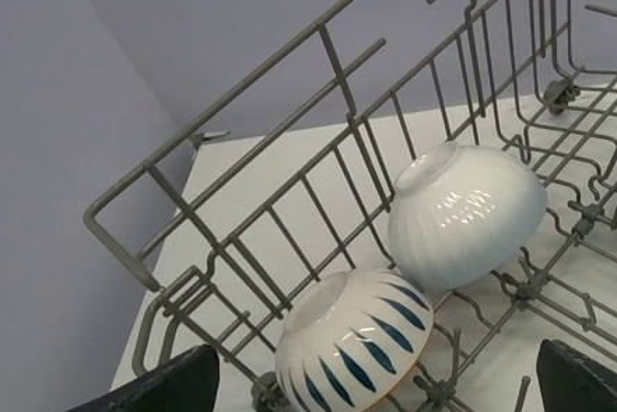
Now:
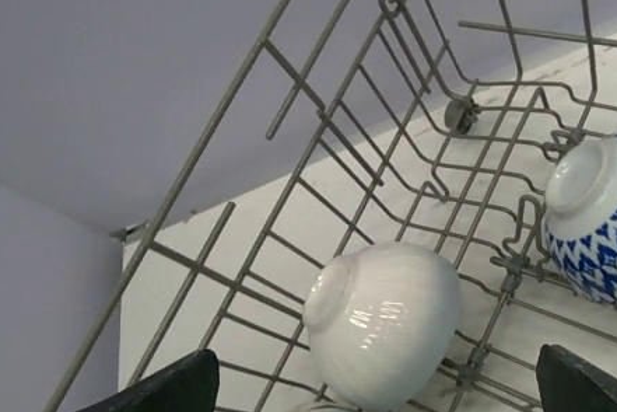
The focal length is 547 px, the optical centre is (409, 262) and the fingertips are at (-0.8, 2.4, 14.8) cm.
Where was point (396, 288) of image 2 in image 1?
[490, 181]
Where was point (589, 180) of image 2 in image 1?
out of view
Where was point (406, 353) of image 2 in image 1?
[477, 243]
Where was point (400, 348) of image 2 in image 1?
[474, 236]
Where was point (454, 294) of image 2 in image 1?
[537, 206]
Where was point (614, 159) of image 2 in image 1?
out of view
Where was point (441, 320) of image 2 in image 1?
[518, 224]
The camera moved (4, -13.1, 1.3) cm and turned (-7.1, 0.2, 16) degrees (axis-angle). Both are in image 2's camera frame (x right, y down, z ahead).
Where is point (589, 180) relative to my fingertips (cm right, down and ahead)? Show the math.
In image 1: out of view, so can't triangulate
Depth ≈ 30.9 cm
Right of the camera = (x − centre x) × depth ÷ focal length = (589 − 409) × 30.9 ÷ 547 = 10.2 cm
Down from the camera = (y − centre y) × depth ÷ focal length = (180 − 262) × 30.9 ÷ 547 = -4.6 cm
From the fingertips = (right, down, depth) − fingertips = (10.2, -4.6, 30.9) − (-0.8, 2.4, 14.8) = (11.0, -7.0, 16.1) cm
Between the fingers? no
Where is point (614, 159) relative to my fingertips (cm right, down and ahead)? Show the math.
In image 1: out of view, so can't triangulate
Depth ≈ 30.5 cm
Right of the camera = (x − centre x) × depth ÷ focal length = (614 − 409) × 30.5 ÷ 547 = 11.4 cm
Down from the camera = (y − centre y) × depth ÷ focal length = (159 − 262) × 30.5 ÷ 547 = -5.7 cm
From the fingertips = (right, down, depth) − fingertips = (11.4, -5.7, 30.5) − (-0.8, 2.4, 14.8) = (12.2, -8.1, 15.7) cm
Between the fingers? no
